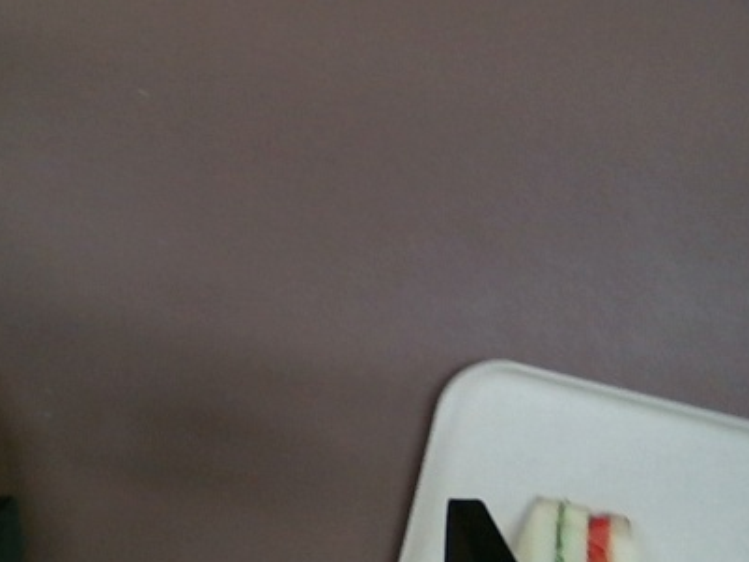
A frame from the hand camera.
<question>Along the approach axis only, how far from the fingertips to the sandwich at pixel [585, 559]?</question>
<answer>19.2 cm</answer>
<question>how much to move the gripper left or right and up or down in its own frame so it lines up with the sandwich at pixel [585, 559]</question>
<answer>right 16.6 cm, down 12.8 cm</answer>
